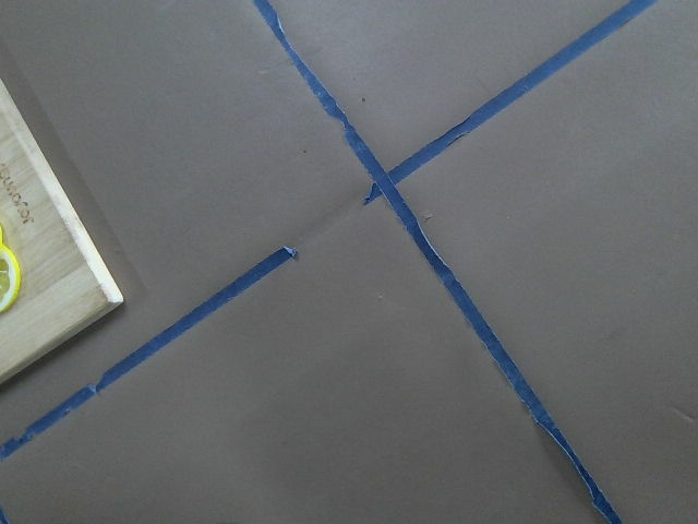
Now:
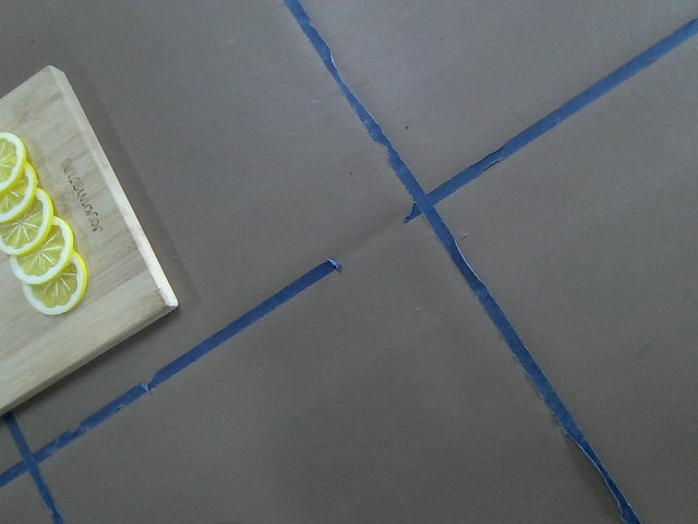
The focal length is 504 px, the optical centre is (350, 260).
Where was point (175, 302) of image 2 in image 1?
[119, 298]
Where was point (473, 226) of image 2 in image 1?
[437, 206]
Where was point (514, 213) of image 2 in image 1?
[480, 191]
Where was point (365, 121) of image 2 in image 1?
[318, 94]
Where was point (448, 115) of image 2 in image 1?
[408, 85]
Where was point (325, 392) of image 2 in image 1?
[285, 388]
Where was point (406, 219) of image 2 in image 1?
[365, 201]
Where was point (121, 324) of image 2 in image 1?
[61, 324]
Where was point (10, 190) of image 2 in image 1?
out of view
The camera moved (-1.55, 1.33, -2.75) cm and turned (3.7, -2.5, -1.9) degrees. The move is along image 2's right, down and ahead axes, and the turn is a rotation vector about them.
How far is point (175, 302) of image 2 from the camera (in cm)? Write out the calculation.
Same point in image 1: (119, 298)
Lens distortion: small
Without the rotation = (119, 298) rotated by (-3.7, 2.5, 1.9) degrees = (142, 323)
Disparity in x = 142 − 175 = -33 px
Pixels from centre = 142 − 350 = -208 px
Depth = (focal length × move right − pixels from centre × move ahead) ÷ disparity = (504 × (-1.55) − (-208) × (-2.75)) ÷ (-33) = (-781.2 − 572) ÷ (-33) = -1353.2 ÷ (-33) = 41.0 cm
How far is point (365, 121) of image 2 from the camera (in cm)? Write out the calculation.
Same point in image 1: (318, 94)
Lens distortion: small
Without the rotation = (318, 94) rotated by (-3.7, 2.5, 1.9) degrees = (345, 129)
Disparity in x = 345 − 365 = -20 px
Pixels from centre = 345 − 350 = -5 px
Depth = (focal length × move right − pixels from centre × move ahead) ÷ disparity = (504 × (-1.55) − (-5) × (-2.75)) ÷ (-20) = (-781.2 − 13.75) ÷ (-20) = -794.95 ÷ (-20) = 39.7 cm
